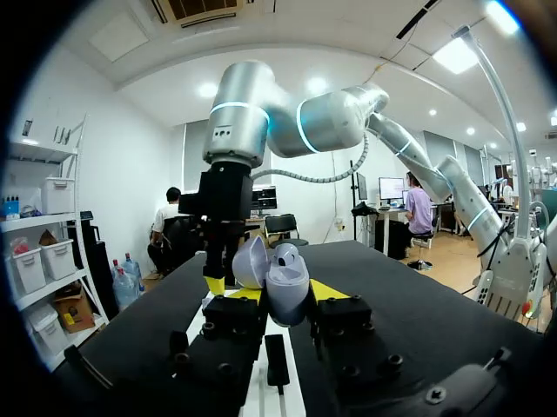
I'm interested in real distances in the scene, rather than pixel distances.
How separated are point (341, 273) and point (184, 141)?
340.8cm

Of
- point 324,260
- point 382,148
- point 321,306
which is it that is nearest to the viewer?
point 321,306

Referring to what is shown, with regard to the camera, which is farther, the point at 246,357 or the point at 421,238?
the point at 421,238

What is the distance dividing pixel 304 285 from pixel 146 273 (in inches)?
110.29

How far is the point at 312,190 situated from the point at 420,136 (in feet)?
9.474

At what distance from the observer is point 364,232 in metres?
2.783

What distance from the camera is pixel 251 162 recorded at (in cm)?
25.2

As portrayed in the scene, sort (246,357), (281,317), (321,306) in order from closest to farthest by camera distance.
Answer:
(246,357), (321,306), (281,317)

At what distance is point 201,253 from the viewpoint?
686mm

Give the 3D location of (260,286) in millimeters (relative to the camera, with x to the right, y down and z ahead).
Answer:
(-16, 45, 103)

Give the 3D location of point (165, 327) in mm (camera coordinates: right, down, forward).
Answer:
(-205, 196, 212)

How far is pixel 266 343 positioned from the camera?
16.3 centimetres

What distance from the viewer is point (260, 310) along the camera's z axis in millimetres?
86

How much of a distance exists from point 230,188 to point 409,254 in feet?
9.164

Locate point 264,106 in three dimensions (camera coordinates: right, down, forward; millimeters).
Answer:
(-35, -160, 243)

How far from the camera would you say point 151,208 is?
2.228 m

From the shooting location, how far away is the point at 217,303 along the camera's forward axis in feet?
0.255

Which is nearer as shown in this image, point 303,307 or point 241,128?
point 303,307

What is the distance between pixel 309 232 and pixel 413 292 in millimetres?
2754

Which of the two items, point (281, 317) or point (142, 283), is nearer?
point (281, 317)

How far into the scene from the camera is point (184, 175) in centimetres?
280.3

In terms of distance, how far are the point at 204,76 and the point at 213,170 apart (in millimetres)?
2254

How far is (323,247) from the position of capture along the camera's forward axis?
2.265 feet
